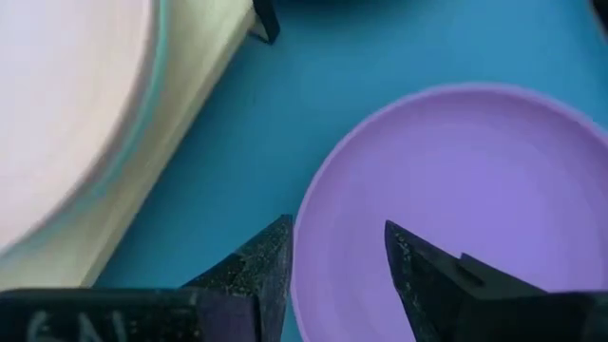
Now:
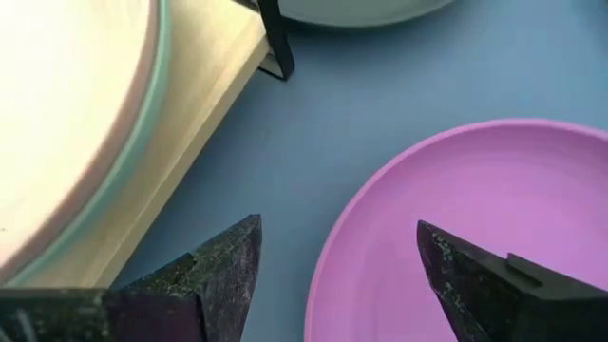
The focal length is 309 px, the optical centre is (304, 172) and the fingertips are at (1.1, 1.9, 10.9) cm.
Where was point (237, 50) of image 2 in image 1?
[226, 21]
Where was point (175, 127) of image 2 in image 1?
[173, 91]
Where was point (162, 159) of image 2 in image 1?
[163, 123]
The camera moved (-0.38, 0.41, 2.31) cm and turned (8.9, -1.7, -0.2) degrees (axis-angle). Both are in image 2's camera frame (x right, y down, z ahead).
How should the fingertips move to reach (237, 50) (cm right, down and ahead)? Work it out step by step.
Same point in image 1: (226, 21)
Lens distortion: small
With the camera's turn undone = (226, 21) rotated by (-8.9, 1.7, 0.2) degrees = (240, 77)
Disparity in y = 77 − 50 = 27 px
Pixels from centre = 77 − 172 = -95 px
Depth = (focal length × move down − pixels from centre × move ahead) ÷ disparity = (309 × 0.41 − (-95) × 2.31) ÷ 27 = (126.69 − (-219.45)) ÷ 27 = 346.14 ÷ 27 = 12.8 cm
Right of the camera = (x − centre x) × depth ÷ focal length = (237 − 304) × 12.8 ÷ 309 = -2.8 cm
Down from the camera = (y − centre y) × depth ÷ focal length = (50 − 172) × 12.8 ÷ 309 = -5.1 cm
From the fingertips = (right, down, depth) − fingertips = (-2.8, -5.1, 12.8) − (1.1, 1.9, 10.9) = (-3.9, -7.0, 1.9) cm
Between the fingers? no
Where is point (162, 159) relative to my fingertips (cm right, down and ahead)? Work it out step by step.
Same point in image 1: (163, 123)
Lens distortion: small
With the camera's turn undone = (163, 123) rotated by (-8.9, 1.7, 0.2) degrees = (176, 171)
Disparity in x = 176 − 162 = 14 px
Pixels from centre = 176 − 304 = -128 px
Depth = (focal length × move right − pixels from centre × move ahead) ÷ disparity = (309 × (-0.38) − (-128) × 2.31) ÷ 14 = (-117.42 − (-295.68)) ÷ 14 = 178.26 ÷ 14 = 12.7 cm
Right of the camera = (x − centre x) × depth ÷ focal length = (162 − 304) × 12.7 ÷ 309 = -5.8 cm
Down from the camera = (y − centre y) × depth ÷ focal length = (159 − 172) × 12.7 ÷ 309 = -0.5 cm
From the fingertips = (right, down, depth) − fingertips = (-5.8, -0.5, 12.7) − (1.1, 1.9, 10.9) = (-6.9, -2.4, 1.8) cm
Between the fingers? no
